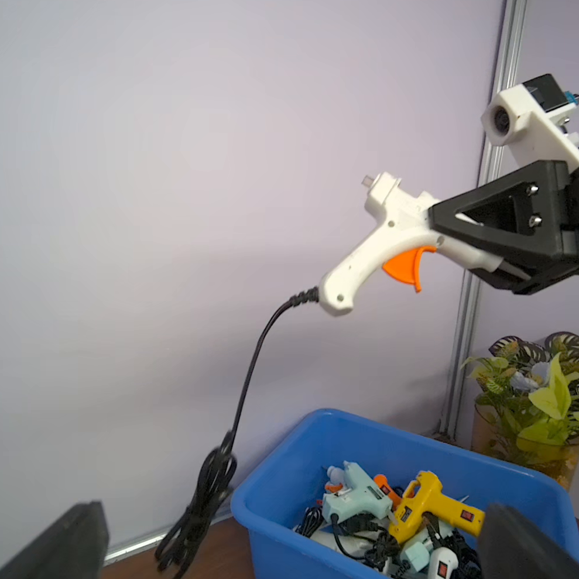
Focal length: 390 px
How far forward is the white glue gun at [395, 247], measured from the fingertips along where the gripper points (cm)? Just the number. 19.7
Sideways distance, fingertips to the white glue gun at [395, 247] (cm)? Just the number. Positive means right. +7.9
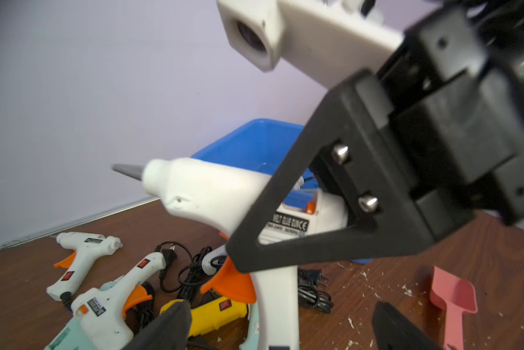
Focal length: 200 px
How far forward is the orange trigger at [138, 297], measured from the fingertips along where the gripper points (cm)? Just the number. 11.2
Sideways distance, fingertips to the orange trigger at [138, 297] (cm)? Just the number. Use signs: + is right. -18.2
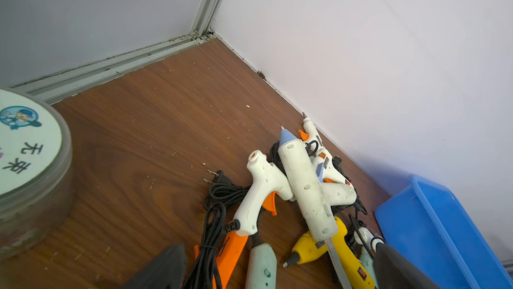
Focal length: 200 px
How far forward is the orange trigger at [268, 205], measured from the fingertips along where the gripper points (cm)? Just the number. 14.0
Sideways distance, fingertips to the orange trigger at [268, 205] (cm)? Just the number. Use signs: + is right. -1.0
